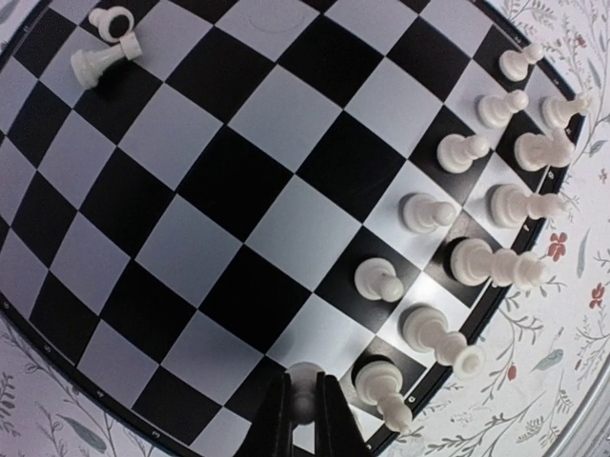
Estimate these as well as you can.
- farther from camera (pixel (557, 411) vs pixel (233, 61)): Pixel (557, 411).
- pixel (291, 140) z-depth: 4.6 inches.
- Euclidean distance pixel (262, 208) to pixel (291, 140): 1.1 inches.
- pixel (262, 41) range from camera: 4.5 inches.
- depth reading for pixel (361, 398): 4.6 inches.
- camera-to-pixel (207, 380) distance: 4.7 inches.
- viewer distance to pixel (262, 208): 4.6 inches.
